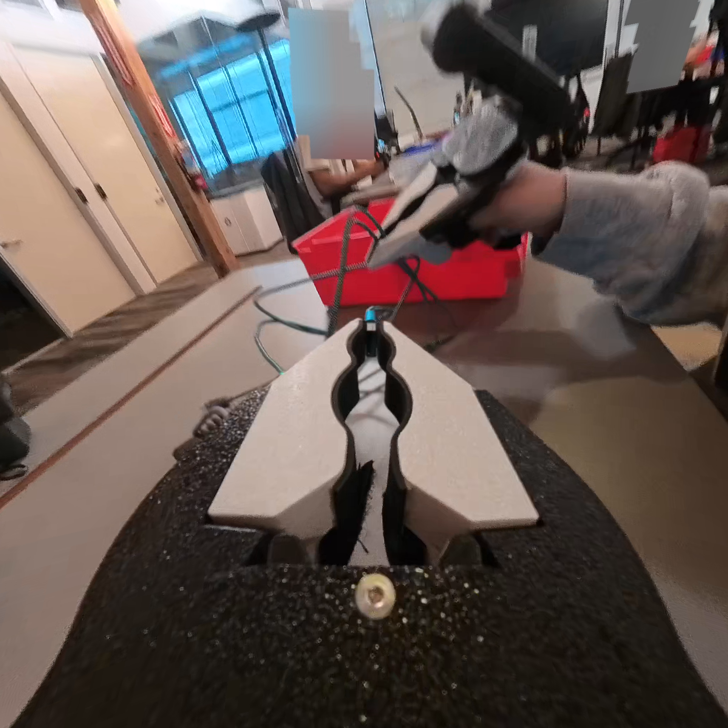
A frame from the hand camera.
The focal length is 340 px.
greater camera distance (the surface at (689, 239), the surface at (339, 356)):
the surface at (689, 239)
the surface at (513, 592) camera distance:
5 cm
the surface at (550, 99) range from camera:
23 cm
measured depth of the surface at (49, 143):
338 cm
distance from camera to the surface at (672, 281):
26 cm
